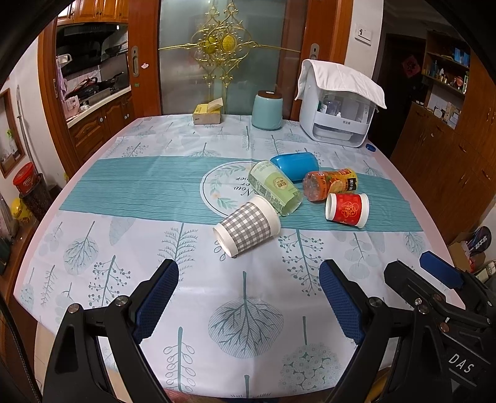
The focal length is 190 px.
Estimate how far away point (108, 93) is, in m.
1.177
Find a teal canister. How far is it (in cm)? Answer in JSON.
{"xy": [267, 105], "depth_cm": 58.1}
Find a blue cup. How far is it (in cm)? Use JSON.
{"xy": [295, 165], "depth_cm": 40.5}
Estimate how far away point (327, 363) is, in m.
0.180
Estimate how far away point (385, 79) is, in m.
1.736
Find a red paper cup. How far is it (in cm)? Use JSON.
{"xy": [348, 209], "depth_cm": 32.2}
